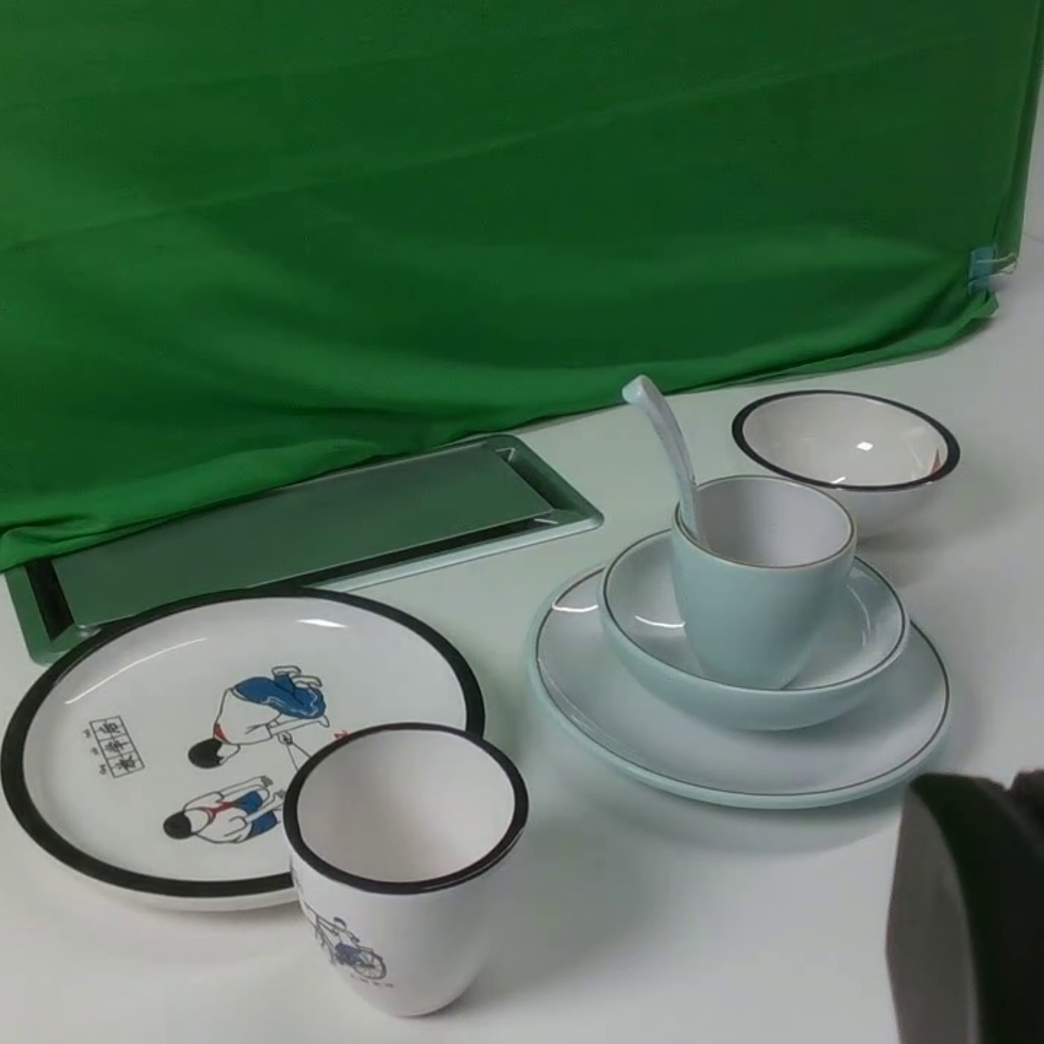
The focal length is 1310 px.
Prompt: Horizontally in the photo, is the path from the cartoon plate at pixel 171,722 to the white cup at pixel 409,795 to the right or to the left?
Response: right

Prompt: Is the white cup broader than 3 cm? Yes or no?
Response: Yes

